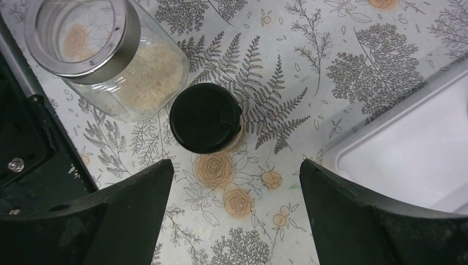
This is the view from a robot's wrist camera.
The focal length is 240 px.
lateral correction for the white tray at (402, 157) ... right
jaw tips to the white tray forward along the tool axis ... 4.2 cm
